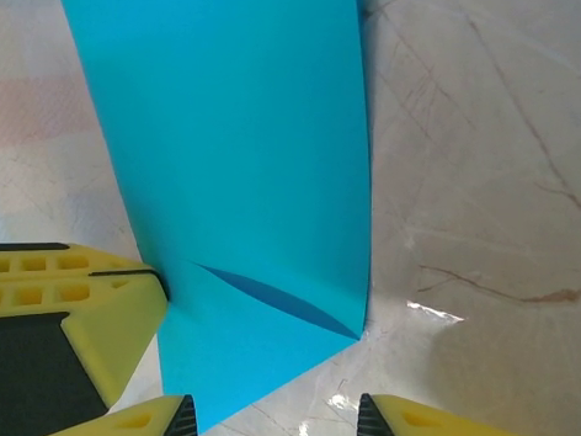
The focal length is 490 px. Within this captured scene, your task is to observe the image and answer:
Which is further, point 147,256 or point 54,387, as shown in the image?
point 147,256

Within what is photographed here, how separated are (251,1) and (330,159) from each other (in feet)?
0.12

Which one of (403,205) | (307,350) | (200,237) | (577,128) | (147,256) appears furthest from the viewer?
(147,256)

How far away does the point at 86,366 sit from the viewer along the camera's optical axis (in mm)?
134

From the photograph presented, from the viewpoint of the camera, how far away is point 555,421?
78 millimetres

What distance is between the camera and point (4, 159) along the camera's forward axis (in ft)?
0.90

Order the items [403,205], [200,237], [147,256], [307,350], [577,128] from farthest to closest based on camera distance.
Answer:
[147,256], [200,237], [307,350], [403,205], [577,128]

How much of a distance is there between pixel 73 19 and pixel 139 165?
52 mm

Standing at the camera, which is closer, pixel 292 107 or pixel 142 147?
pixel 292 107

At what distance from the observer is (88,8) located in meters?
0.14

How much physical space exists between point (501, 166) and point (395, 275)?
0.097ft

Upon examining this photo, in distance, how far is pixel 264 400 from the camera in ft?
0.47

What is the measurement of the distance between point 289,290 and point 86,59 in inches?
4.07

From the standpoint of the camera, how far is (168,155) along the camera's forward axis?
0.451ft

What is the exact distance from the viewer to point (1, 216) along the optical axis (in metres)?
0.32

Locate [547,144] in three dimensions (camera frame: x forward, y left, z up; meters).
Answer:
(0.068, -0.035, 0.010)

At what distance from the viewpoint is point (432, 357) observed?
0.09 m

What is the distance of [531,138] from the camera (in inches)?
2.71

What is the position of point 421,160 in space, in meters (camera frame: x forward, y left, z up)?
(0.082, -0.022, 0.009)

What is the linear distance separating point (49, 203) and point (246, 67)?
0.572 feet

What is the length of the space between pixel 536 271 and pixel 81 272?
0.13 metres

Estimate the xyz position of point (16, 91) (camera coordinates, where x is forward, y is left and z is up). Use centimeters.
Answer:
(22.2, 12.8, 5.9)

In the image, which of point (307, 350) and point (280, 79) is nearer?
point (280, 79)
